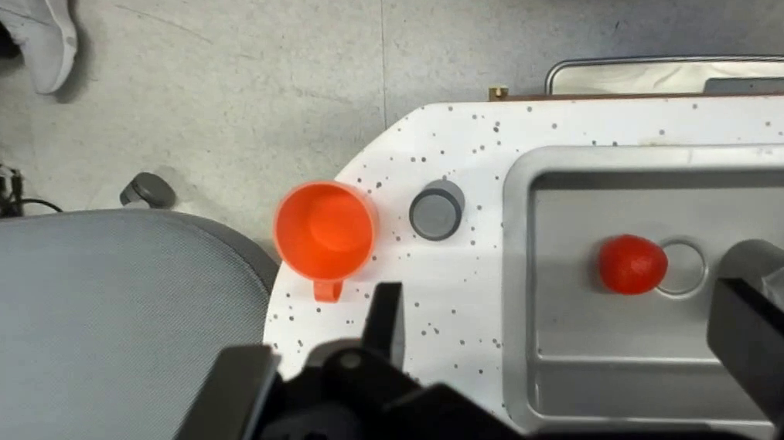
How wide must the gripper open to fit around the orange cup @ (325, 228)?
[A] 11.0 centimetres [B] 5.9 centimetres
B
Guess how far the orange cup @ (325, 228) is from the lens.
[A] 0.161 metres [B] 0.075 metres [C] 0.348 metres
C
